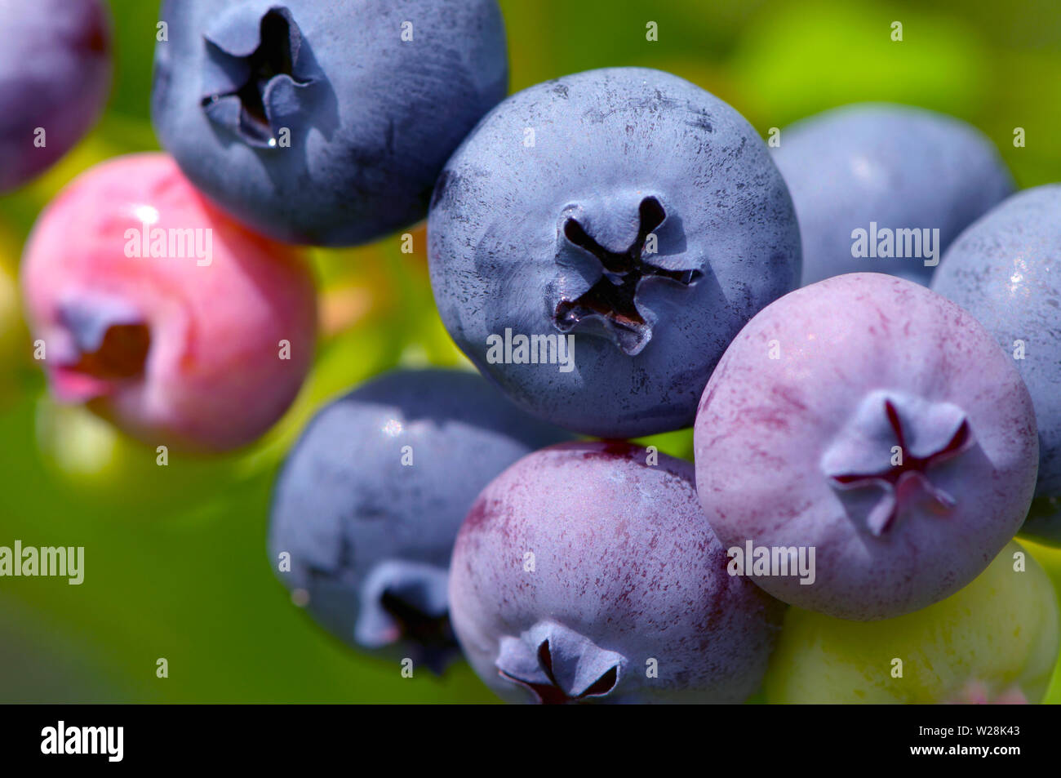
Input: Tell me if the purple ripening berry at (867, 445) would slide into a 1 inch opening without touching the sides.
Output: Yes
